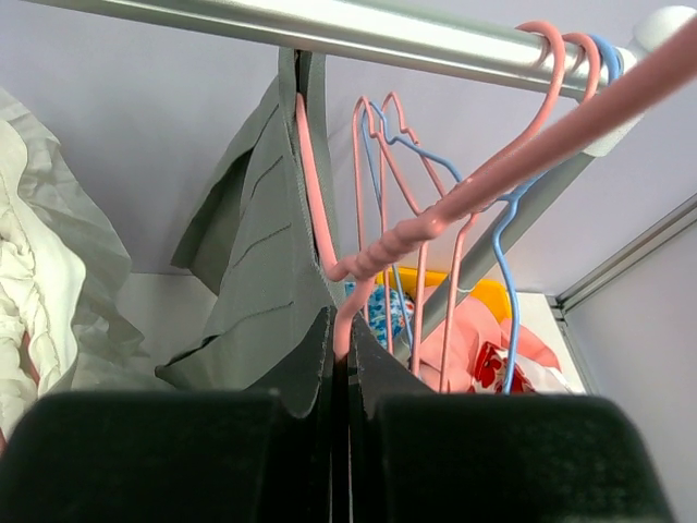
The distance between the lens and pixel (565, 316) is 90 centimetres.
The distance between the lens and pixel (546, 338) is 81 centimetres.
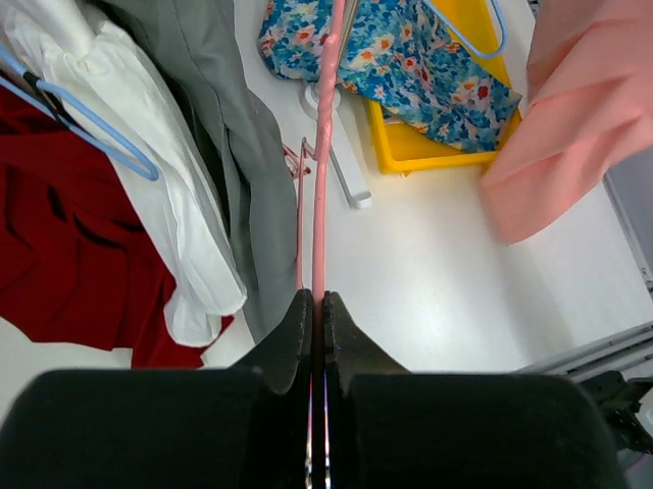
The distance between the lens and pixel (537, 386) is 3 centimetres.
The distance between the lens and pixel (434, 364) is 58 centimetres.
